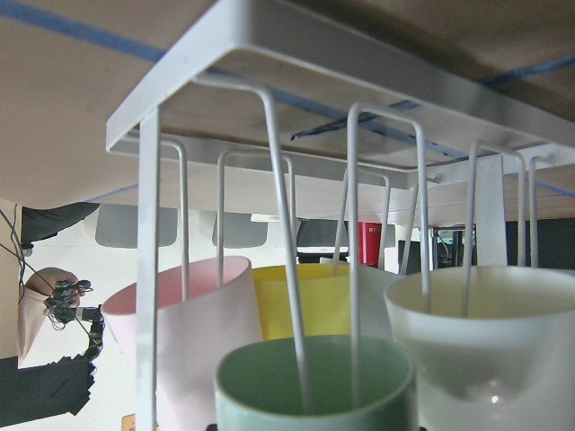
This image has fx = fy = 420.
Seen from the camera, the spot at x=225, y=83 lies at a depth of 4.8 in.
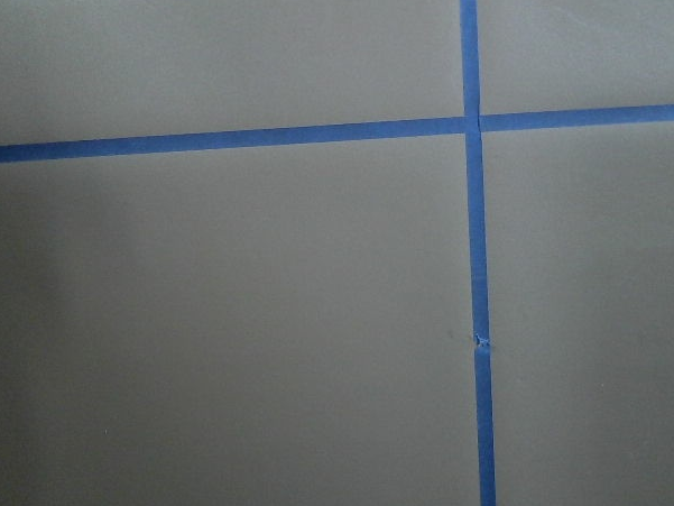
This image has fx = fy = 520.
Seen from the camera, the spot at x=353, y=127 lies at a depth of 12.5 in.
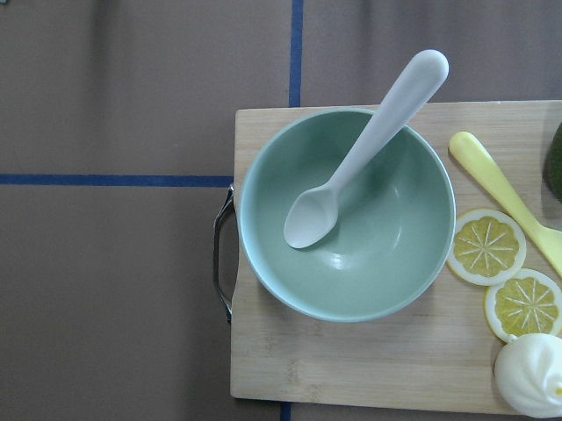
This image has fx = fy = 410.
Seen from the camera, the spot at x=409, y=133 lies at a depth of 10.1 in.
